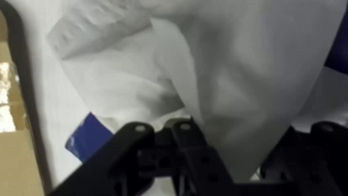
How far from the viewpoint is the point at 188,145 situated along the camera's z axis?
0.111 meters

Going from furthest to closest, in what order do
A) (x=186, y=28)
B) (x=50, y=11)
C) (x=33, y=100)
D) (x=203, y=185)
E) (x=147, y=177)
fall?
(x=33, y=100) → (x=50, y=11) → (x=186, y=28) → (x=147, y=177) → (x=203, y=185)

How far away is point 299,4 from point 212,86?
53 millimetres

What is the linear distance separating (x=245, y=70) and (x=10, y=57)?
5.44 inches

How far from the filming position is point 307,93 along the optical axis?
13.6 centimetres

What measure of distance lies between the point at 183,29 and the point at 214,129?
1.91 inches

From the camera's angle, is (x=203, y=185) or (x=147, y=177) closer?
(x=203, y=185)

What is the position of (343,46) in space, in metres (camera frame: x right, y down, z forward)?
(0.079, -0.024, 0.143)

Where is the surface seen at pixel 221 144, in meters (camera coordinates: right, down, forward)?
(0.019, 0.019, 0.125)

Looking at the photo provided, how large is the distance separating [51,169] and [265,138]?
0.164 m

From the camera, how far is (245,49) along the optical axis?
0.436ft

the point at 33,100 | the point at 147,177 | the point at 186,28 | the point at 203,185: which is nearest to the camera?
the point at 203,185

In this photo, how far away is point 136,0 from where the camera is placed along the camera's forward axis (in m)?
0.159

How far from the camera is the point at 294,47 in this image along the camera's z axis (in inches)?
5.25

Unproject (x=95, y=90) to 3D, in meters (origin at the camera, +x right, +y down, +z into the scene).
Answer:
(-0.044, -0.004, 0.166)

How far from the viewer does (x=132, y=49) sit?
15.7 cm

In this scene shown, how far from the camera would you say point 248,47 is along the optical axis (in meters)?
0.133

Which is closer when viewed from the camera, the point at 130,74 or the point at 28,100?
the point at 130,74

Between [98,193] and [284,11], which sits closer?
[98,193]

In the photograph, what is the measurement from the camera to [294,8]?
5.19 inches

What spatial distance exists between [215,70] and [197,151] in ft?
0.151

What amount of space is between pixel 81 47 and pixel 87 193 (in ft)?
0.326

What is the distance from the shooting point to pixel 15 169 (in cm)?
20.4
